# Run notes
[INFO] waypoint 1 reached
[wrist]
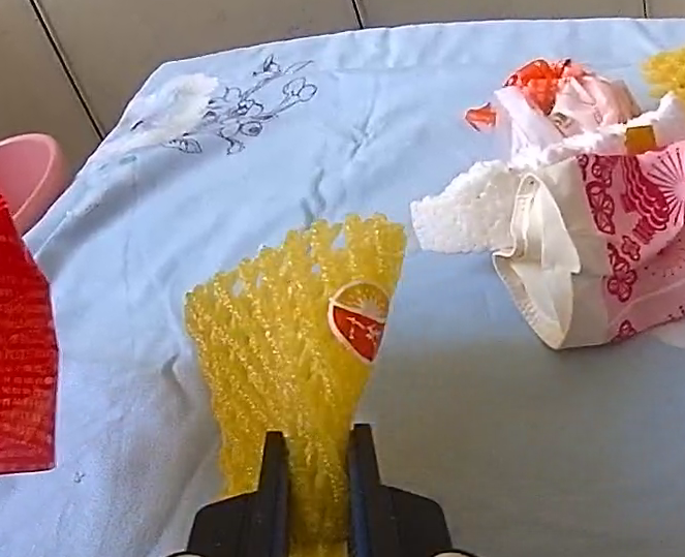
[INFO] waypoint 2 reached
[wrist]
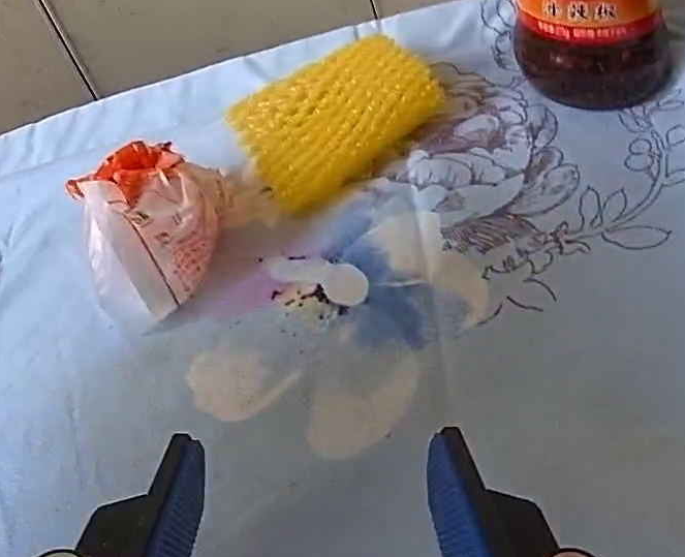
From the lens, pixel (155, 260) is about twenty-one centimetres away.
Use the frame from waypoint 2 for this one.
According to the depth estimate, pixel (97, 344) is twenty-two centimetres from the camera.
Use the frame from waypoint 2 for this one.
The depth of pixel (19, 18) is sixty-six centimetres.
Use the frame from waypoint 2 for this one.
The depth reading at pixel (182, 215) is twenty-one centimetres.
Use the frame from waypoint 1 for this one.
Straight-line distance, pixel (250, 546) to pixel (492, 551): eight centimetres.
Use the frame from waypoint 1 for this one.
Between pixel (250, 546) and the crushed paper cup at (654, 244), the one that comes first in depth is pixel (250, 546).
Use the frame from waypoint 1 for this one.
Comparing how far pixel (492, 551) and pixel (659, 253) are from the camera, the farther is pixel (659, 253).
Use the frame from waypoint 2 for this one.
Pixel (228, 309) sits twenty-two centimetres from the camera.
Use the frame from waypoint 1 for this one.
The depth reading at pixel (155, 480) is eighteen centimetres.
